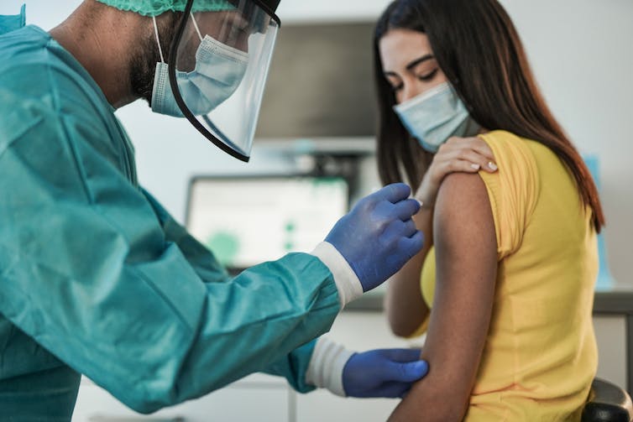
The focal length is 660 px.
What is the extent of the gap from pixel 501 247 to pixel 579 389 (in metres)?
0.30

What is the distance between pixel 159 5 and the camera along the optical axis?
106 centimetres

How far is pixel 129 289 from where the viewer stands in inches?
31.0

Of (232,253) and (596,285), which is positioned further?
(232,253)

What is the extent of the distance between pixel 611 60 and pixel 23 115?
2200mm

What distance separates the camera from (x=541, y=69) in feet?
8.07

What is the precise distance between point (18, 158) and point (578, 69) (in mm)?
2159

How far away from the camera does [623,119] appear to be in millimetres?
2402

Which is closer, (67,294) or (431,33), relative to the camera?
(67,294)

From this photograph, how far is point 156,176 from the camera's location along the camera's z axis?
2.66 m

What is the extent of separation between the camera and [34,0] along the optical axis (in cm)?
258

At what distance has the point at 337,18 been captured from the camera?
253 cm

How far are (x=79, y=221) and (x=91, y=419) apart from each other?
1.42 meters

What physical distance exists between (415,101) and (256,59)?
36 centimetres

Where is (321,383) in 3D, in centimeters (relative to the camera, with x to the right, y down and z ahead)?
(1, 36, 139)

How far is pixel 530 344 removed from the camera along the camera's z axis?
3.67 ft

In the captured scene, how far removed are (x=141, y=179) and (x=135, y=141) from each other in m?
0.16

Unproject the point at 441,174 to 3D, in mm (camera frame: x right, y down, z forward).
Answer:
(223, -64, 1182)

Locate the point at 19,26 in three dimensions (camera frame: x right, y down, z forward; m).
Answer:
(-0.50, -0.31, 1.12)

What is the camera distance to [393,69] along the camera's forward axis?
1408 millimetres

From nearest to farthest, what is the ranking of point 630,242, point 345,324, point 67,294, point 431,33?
point 67,294 → point 431,33 → point 345,324 → point 630,242

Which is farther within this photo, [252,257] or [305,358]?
[252,257]

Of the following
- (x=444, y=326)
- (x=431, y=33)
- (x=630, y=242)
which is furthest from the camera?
(x=630, y=242)
